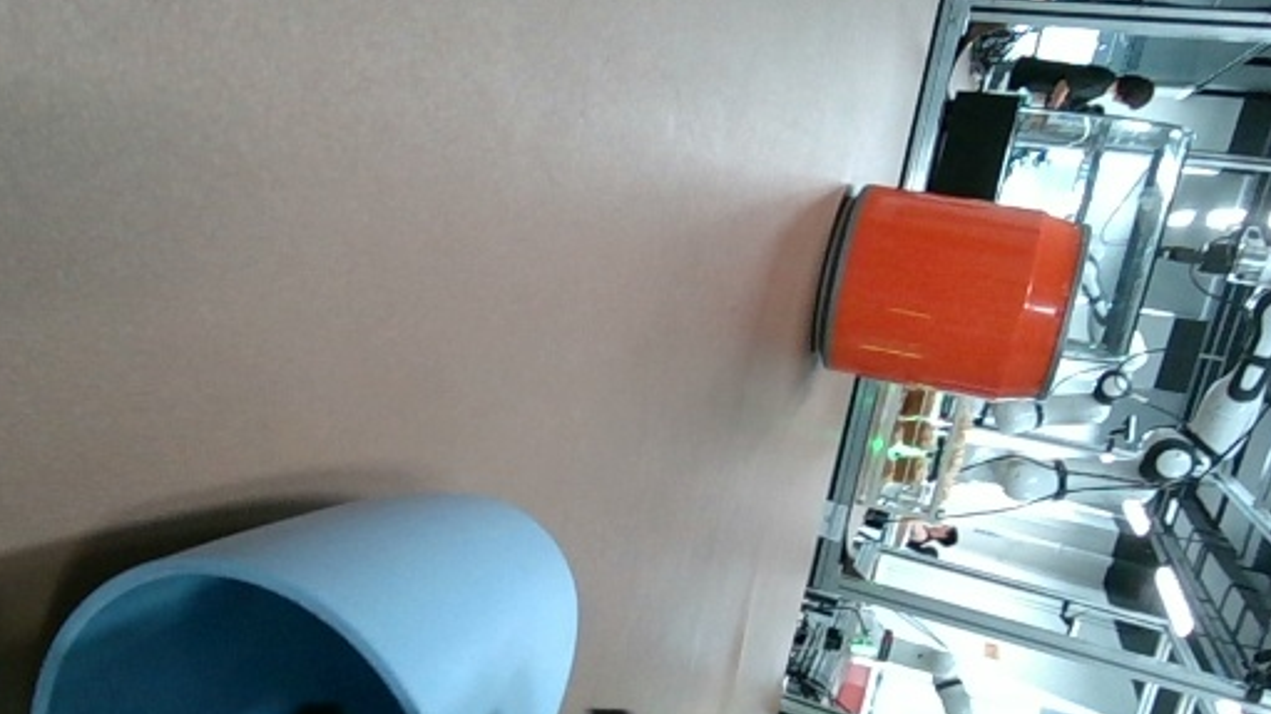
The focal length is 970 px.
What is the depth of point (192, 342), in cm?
17.5
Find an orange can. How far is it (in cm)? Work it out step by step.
Position in the image: (946, 294)
Endpoints: (931, 385), (964, 199)
Size in pixels = sqrt((964 - 931)^2 + (385 - 199)^2) = 189 px
Physical size ≈ 16.5 cm
Depth = focal length * physical size / size in pixels = 970 * 16.5 / 189 = 84.7 cm
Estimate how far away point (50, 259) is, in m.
0.145
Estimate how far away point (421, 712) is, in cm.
13.3
